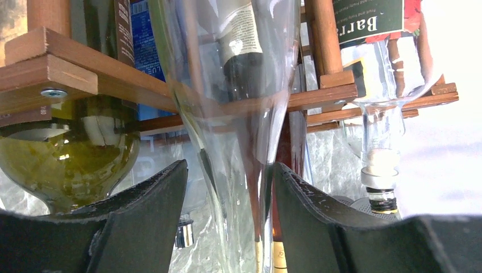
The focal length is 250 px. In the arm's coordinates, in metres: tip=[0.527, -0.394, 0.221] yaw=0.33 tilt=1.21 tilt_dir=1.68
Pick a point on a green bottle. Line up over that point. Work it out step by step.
Green bottle: pixel (69, 159)
Where the gripper would land: (230, 166)
Error right in the image ≈ -0.084 m
Error up in the image ≈ 0.000 m
Image right, in the arm's axes = (cos(yaw), sin(yaw)) = (cos(0.33), sin(0.33)) = (0.946, 0.324)
Image up, in the arm's axes = (-sin(yaw), cos(yaw)) = (-0.324, 0.946)
Move = error right × image right + error up × image up = -0.084 × (0.946, 0.324) + 0.000 × (-0.324, 0.946) = (-0.079, -0.027) m
Target = tip + move = (0.527, -0.394) + (-0.079, -0.027) = (0.448, -0.421) m
Length of the move = √((-0.079)² + (-0.027)²) = 0.083 m
Lined up before moving (within 0.02 m)? 0.083 ≥ 0.02, so no
